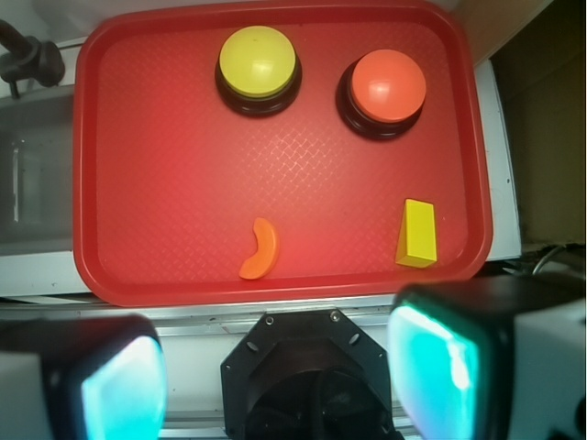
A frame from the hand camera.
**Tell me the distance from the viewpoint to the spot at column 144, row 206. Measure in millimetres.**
295

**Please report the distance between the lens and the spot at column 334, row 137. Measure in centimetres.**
30.1

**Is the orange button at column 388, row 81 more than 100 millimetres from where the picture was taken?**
Yep

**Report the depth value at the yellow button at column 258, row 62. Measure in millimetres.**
268

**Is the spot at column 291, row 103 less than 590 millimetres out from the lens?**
Yep

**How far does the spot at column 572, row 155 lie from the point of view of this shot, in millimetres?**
250

